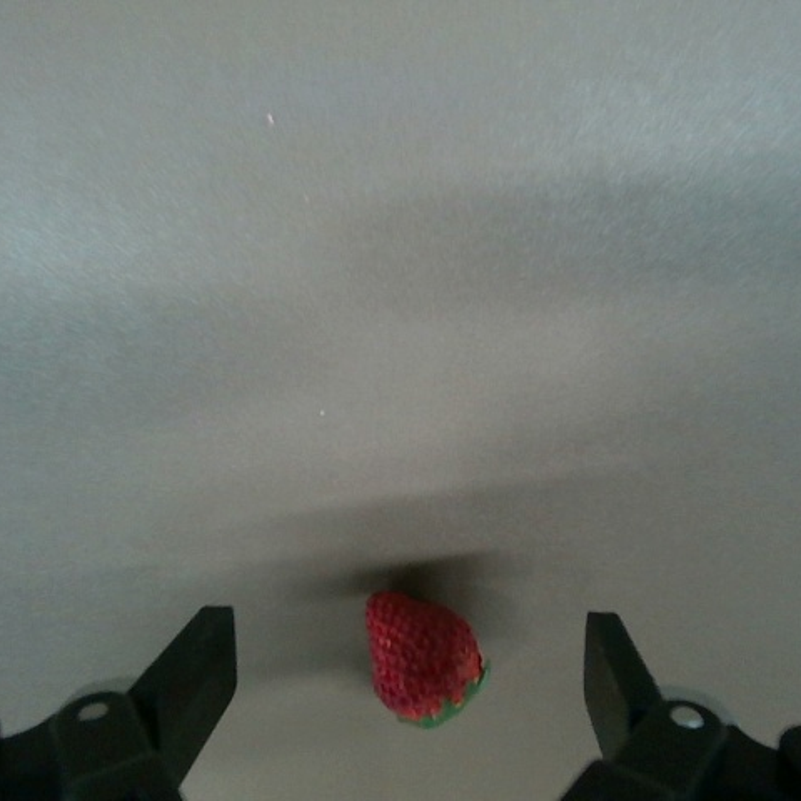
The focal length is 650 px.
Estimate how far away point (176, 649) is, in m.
0.13
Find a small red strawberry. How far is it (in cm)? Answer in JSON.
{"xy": [421, 656], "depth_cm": 17.1}
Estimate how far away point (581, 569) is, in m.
0.19
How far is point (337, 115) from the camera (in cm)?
15.6
